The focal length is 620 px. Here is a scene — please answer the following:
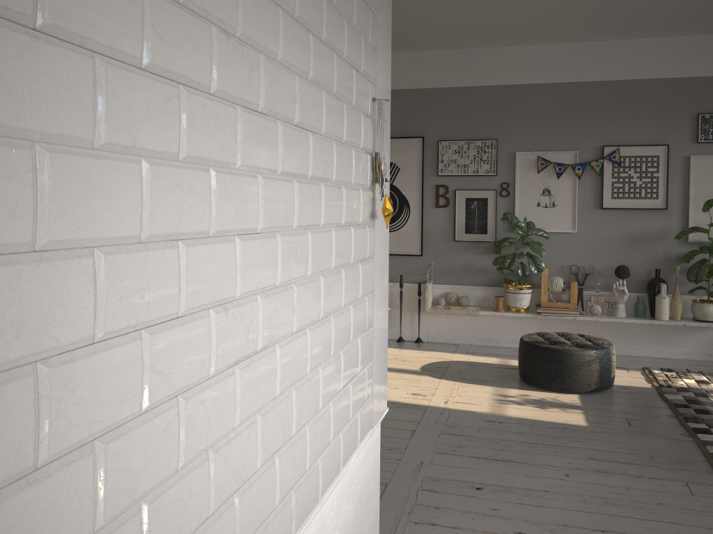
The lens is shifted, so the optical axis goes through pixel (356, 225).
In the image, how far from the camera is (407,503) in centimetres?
285

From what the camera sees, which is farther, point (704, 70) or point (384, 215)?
point (704, 70)

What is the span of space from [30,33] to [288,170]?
737 millimetres

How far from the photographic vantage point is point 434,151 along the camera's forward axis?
20.8 feet

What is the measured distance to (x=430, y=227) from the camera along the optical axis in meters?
6.37

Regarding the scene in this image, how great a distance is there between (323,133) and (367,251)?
583 millimetres

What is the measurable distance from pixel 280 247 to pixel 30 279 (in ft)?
2.28

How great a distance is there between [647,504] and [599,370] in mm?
1775

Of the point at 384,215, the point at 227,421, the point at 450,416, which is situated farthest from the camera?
the point at 450,416

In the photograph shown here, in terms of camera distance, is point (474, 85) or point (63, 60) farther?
point (474, 85)

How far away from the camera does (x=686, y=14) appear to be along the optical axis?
199 inches

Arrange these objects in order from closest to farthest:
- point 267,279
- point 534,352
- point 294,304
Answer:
point 267,279 < point 294,304 < point 534,352

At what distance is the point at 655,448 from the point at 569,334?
5.24 ft

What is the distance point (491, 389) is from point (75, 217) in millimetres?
4409

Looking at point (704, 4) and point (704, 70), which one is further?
point (704, 70)

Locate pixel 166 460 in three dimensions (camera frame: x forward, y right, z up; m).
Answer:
(0.91, -0.28, -0.35)

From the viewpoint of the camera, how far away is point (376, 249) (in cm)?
217

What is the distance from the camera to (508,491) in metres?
2.99

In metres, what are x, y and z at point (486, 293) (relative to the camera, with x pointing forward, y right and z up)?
(6.23, 1.31, -0.70)

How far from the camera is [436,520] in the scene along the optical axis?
2704 mm

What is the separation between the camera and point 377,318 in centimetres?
220

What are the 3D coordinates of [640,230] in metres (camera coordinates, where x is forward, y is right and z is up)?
(5.84, 2.69, -0.05)

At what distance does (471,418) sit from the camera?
13.3ft
